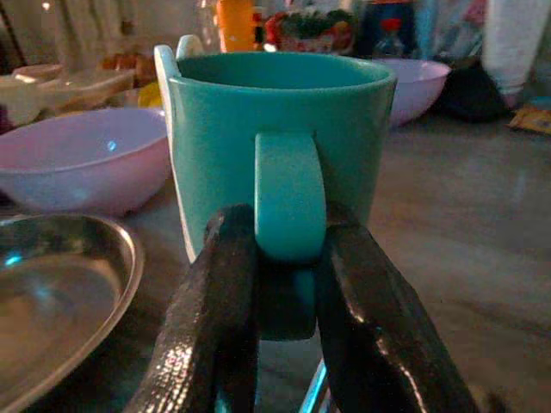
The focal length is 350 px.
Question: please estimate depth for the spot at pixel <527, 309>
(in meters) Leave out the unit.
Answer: 0.180

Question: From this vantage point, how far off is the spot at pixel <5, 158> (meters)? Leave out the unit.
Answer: 0.254

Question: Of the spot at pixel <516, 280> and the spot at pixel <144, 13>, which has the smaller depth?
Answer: spot at pixel <516, 280>

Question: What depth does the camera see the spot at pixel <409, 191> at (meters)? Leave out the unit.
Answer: 0.291

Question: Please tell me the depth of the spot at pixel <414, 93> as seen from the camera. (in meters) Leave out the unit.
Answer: 0.371

